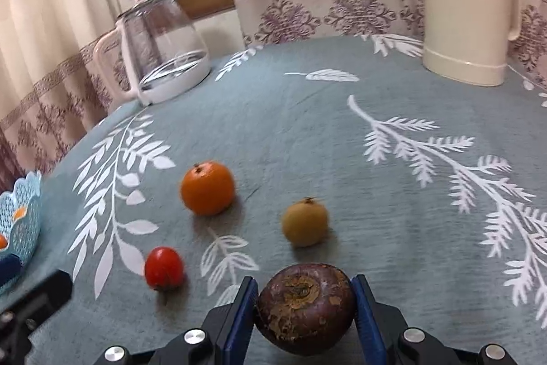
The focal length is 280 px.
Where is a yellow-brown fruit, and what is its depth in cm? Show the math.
Pixel: (305, 222)
Opposite edges: (282, 233), (328, 214)
Span in pixels = √((328 − 282)² + (233 − 214)²) = 50 px
Real span ≈ 2.8 cm
Depth = focal length × real span / span in pixels = 280 × 2.8 / 50 = 15.7 cm
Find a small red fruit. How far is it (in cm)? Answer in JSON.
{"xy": [163, 269], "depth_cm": 14.9}
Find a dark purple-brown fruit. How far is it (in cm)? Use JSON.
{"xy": [306, 313], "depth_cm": 9.7}
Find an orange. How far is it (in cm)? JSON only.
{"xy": [207, 188], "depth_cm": 18.2}
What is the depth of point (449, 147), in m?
0.201
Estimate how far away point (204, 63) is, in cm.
42.8
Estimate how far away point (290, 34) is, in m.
0.510
